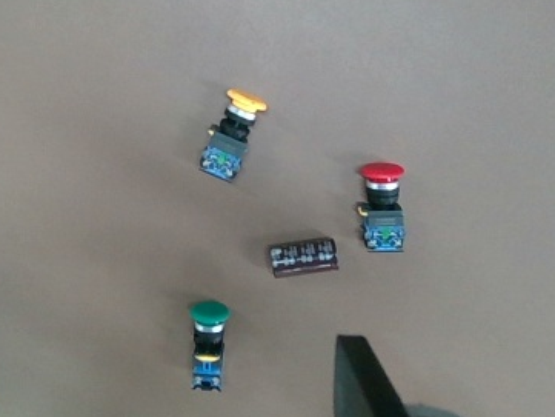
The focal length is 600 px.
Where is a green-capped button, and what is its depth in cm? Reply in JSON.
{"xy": [209, 314], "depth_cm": 56.3}
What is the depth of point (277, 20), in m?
0.553
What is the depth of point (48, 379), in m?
0.620
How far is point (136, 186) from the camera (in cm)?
58.6
